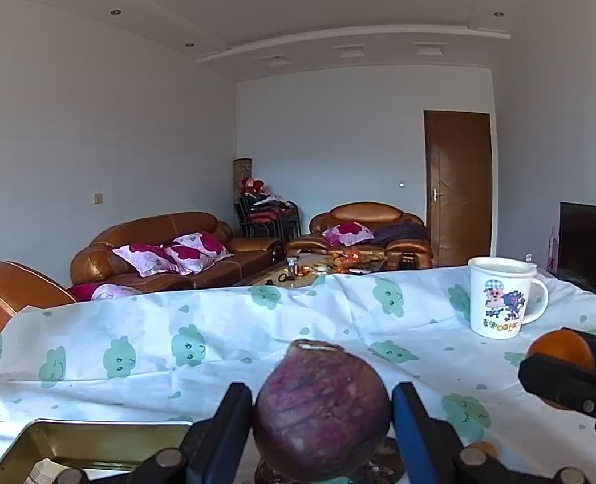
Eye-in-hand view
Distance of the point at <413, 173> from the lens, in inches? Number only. 166.3
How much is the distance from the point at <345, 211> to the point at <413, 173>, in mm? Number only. 1035
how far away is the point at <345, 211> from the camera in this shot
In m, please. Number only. 4.137
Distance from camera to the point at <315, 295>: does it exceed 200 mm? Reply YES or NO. YES
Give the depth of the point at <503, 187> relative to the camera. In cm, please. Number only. 373.7
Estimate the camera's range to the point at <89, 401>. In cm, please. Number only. 28.2
